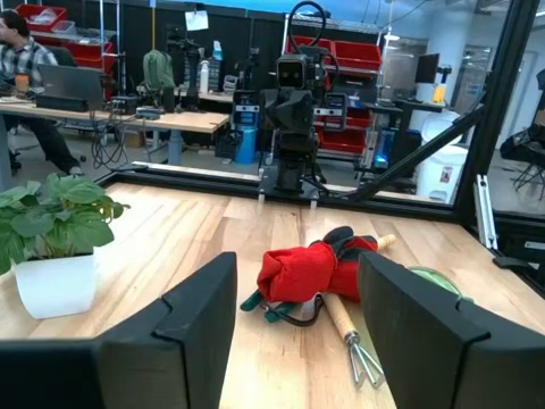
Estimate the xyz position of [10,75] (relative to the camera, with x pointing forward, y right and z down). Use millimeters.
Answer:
(2570, -1865, -918)

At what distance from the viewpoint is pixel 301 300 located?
0.381 meters

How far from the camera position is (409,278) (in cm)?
8.3

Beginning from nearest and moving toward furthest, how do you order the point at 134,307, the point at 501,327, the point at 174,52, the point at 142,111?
the point at 501,327 < the point at 134,307 < the point at 142,111 < the point at 174,52

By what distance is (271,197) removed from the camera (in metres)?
0.757

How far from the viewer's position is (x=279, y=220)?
66.0 centimetres

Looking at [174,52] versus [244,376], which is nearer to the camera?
[244,376]

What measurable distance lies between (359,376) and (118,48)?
3.908 meters

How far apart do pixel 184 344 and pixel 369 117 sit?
3836mm

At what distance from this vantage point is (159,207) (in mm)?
660

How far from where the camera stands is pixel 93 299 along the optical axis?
1.271ft

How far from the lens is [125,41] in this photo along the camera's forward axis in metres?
3.518

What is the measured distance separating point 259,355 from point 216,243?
0.770 ft

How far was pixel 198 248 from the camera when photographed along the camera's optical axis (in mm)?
527

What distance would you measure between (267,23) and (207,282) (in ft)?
12.290

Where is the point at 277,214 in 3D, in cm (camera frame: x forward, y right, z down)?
(69.6, 0.9, 1.8)

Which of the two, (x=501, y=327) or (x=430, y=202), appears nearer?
(x=501, y=327)

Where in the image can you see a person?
(14, 58)
